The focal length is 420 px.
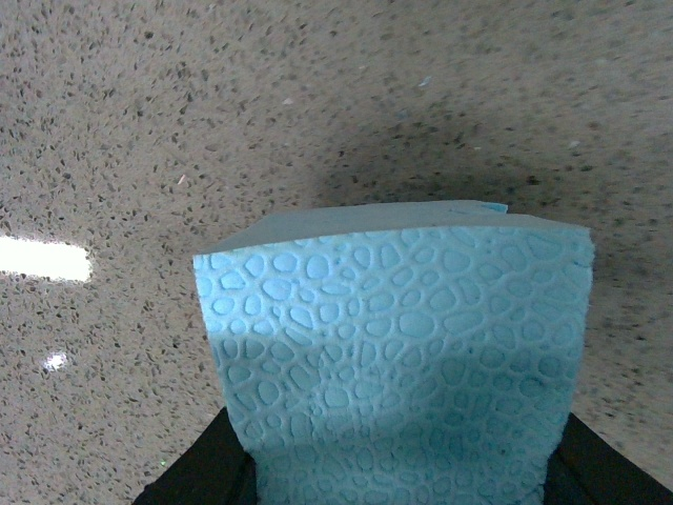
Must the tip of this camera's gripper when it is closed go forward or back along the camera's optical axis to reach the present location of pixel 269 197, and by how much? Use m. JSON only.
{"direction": "forward", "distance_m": 0.044}

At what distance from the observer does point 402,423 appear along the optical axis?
2.53 inches

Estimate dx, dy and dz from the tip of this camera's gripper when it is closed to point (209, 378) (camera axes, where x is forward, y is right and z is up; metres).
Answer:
(0.061, -0.057, -0.024)

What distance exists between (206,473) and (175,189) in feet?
0.366

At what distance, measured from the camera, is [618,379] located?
139 millimetres

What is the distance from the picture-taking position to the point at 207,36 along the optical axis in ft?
0.452

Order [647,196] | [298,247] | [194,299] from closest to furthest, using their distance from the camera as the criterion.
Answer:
[298,247]
[647,196]
[194,299]

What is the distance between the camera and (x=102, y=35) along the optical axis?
0.143 metres

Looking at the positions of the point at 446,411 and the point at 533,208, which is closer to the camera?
the point at 446,411

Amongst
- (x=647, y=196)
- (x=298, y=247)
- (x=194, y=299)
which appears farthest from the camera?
(x=194, y=299)

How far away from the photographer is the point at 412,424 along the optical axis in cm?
6.4

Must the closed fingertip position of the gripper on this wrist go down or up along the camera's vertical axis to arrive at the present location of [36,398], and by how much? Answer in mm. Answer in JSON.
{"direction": "down", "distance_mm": 37}

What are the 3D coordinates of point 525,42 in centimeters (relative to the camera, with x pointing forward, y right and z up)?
(12.4, 5.6, 6.5)

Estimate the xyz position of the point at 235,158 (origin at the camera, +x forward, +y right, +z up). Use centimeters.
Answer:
(14.4, -3.5, 3.4)

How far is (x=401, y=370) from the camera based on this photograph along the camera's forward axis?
0.062 meters

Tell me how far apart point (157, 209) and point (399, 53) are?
99 mm

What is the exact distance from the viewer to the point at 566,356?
6.2 cm

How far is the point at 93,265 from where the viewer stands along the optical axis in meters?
0.160

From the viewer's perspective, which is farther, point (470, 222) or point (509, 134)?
point (509, 134)

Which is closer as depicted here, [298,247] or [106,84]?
[298,247]

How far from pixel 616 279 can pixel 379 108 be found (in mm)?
94

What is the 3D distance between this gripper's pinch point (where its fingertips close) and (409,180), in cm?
6.2

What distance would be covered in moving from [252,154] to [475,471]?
115 mm

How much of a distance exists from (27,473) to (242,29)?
20.7 centimetres

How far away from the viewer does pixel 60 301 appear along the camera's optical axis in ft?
0.543

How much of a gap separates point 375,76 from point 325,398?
0.105 meters

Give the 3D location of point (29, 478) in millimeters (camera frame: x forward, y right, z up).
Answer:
(185, -137, -98)
